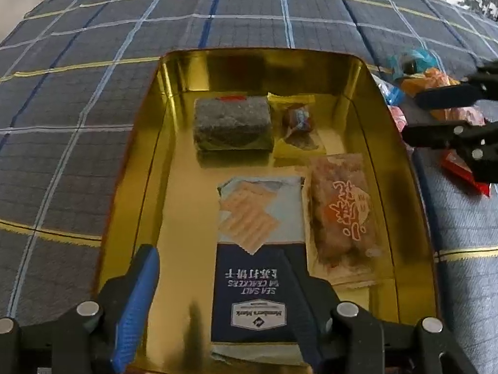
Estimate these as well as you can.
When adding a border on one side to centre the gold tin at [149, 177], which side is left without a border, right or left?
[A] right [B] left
A
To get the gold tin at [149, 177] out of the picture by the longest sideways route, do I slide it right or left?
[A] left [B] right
B
